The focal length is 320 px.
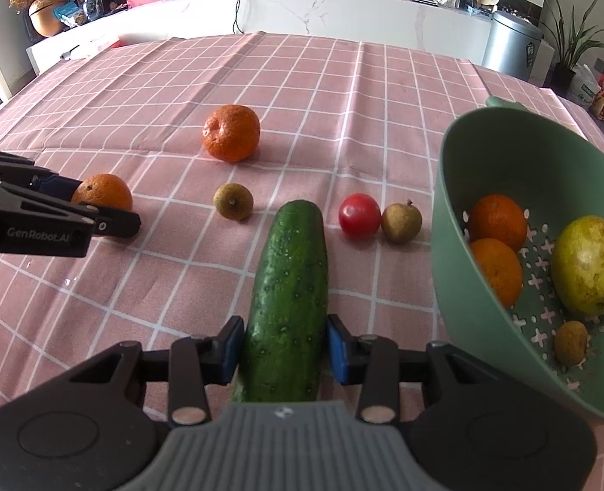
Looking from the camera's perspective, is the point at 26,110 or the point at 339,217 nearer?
the point at 339,217

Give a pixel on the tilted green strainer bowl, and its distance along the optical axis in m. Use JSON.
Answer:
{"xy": [483, 163], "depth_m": 0.178}

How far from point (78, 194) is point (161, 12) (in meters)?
1.80

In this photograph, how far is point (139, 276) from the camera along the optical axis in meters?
0.19

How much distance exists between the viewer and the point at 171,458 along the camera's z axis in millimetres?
41

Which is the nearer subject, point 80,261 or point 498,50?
point 80,261

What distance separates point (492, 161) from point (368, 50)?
1.069 feet

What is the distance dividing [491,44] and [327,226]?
1521 mm

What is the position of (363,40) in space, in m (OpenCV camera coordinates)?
(0.319, -1.017, 1.355)

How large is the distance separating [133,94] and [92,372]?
0.40 meters

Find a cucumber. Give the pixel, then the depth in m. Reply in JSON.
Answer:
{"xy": [289, 266], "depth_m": 0.140}

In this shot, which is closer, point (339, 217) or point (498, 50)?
point (339, 217)

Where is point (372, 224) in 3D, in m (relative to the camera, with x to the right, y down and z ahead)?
(0.042, -0.013, 0.192)

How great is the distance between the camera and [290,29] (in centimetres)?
136.6

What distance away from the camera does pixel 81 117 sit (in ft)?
1.05

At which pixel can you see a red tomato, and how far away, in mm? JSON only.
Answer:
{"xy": [359, 216], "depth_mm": 192}

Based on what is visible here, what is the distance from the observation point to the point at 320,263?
149mm

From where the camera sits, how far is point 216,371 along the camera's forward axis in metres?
0.09

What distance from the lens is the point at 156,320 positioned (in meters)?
0.17

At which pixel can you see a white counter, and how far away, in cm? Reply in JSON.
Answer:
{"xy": [332, 8], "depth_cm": 124.9}

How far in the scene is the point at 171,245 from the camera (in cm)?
20.4
